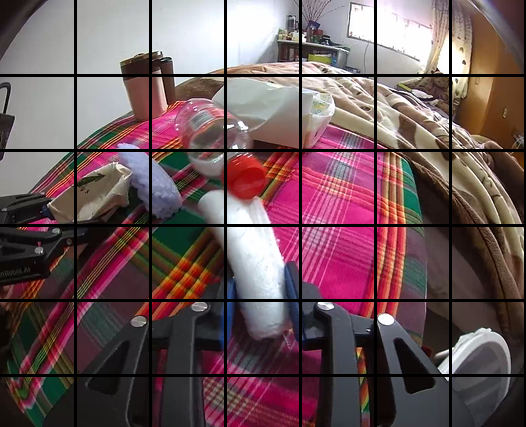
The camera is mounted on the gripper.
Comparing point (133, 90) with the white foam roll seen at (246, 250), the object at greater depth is point (133, 90).
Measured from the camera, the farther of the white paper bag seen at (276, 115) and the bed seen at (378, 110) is the bed.
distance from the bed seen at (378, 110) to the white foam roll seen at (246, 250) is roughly 685 millimeters
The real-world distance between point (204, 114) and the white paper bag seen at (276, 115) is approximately 81 millimeters.
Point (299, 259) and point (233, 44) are 1871 millimeters apart.
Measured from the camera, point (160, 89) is 288 millimeters away.
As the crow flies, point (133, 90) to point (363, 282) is 433 millimeters.
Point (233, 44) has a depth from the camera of 1236 millimeters.
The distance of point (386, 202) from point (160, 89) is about 399 millimeters.
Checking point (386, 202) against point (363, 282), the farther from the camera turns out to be point (386, 202).
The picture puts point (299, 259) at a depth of 137 millimeters.
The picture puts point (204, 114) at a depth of 159 millimeters.
